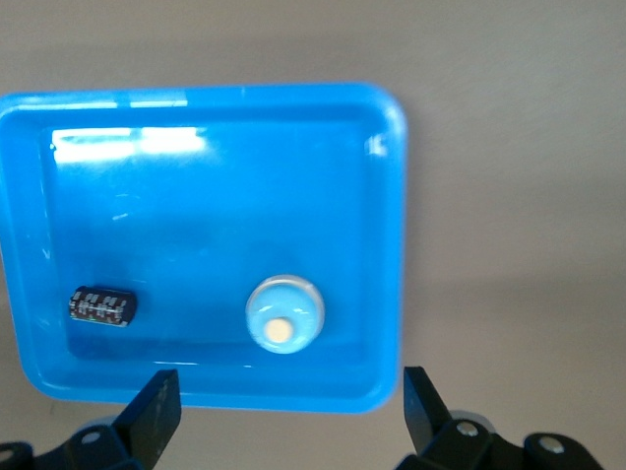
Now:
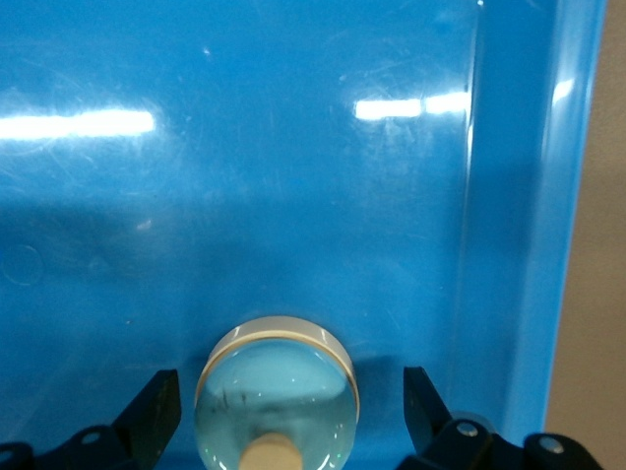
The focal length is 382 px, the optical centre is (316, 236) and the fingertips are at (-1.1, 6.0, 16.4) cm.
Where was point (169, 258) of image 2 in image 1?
[234, 246]
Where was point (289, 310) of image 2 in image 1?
[291, 272]
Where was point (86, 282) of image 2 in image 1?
[196, 257]
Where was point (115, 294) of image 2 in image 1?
[209, 262]
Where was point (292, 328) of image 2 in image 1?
[292, 279]
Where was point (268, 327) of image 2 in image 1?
[281, 279]
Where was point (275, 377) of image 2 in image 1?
[282, 297]
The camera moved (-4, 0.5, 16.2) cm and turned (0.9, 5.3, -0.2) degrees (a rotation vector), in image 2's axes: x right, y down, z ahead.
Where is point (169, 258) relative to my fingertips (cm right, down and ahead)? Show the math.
Match in image 1: (234, 246)
Lens distortion: small
Corrected for the turn = (234, 246) rotated by (-0.9, -5.3, 0.2) degrees = (196, 252)
Disparity in x = 196 − 169 = 27 px
Pixels from centre = 196 − 316 = -120 px
Depth = (focal length × move right − pixels from centre × move ahead) ÷ disparity = (382 × (-4) − (-120) × 16.2) ÷ 27 = (-1528 − (-1944)) ÷ 27 = 416 ÷ 27 = 15.4 cm
Right of the camera = (x − centre x) × depth ÷ focal length = (169 − 316) × 15.4 ÷ 382 = -5.9 cm
Down from the camera = (y − centre y) × depth ÷ focal length = (258 − 236) × 15.4 ÷ 382 = 0.9 cm
Offset = (right, down, depth) − fingertips = (-5.9, 0.9, 15.4) − (-1.1, 6.0, 16.4) = (-4.8, -5.1, -1.0) cm
If I closed now, would that point be between the fingertips? no
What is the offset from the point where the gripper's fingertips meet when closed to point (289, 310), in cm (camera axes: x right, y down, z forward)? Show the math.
Match in image 1: (291, 272)
Lens distortion: small
Corrected for the turn = (291, 272) rotated by (-0.9, -5.3, 0.2) degrees = (255, 278)
Disparity in x = 255 − 289 = -34 px
Pixels from centre = 255 − 316 = -61 px
Depth = (focal length × move right − pixels from centre × move ahead) ÷ disparity = (382 × (-4) − (-61) × 16.2) ÷ (-34) = (-1528 − (-988.2)) ÷ (-34) = -539.8 ÷ (-34) = 15.9 cm
Right of the camera = (x − centre x) × depth ÷ focal length = (289 − 316) × 15.9 ÷ 382 = -1.1 cm
Down from the camera = (y − centre y) × depth ÷ focal length = (310 − 236) × 15.9 ÷ 382 = 3.1 cm
Offset = (right, down, depth) − fingertips = (-1.1, 3.1, 15.9) − (-1.1, 6.0, 16.4) = (0.0, -2.9, -0.5) cm
If I closed now, would that point be between the fingertips? no
